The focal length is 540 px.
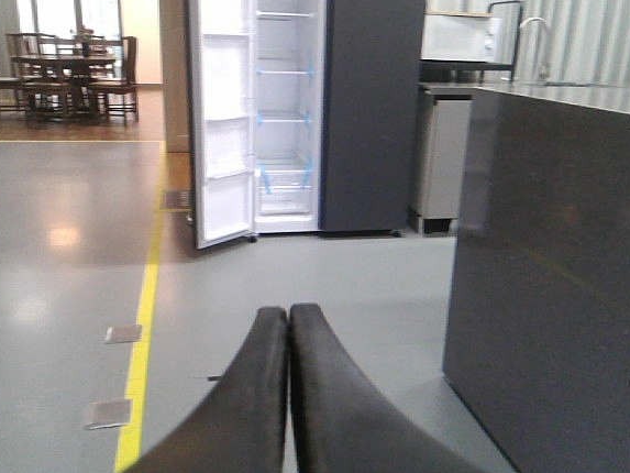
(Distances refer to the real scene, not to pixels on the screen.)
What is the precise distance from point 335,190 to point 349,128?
0.33 meters

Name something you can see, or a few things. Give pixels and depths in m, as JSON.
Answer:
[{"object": "fridge", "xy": [372, 97], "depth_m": 2.705}]

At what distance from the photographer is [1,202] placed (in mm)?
3305

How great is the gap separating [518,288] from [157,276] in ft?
5.07

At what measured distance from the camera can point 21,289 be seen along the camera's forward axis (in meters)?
2.19

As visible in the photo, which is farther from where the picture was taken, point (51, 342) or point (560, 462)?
point (51, 342)

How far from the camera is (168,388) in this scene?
1.63 meters

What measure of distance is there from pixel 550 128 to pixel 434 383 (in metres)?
0.88

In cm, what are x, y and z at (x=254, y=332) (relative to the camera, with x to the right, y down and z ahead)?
(-1.1, 1.8, 10.4)

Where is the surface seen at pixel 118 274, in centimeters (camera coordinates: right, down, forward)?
(-86.6, 16.7, 237.2)

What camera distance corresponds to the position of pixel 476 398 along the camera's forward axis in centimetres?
158.5

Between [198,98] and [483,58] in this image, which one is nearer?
[198,98]

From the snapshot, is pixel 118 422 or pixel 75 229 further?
pixel 75 229

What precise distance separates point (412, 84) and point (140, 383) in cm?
191.7

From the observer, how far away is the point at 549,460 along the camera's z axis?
4.266ft

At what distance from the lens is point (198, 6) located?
217.2 cm

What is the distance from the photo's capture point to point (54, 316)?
200.4 centimetres

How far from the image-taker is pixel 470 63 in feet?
10.73
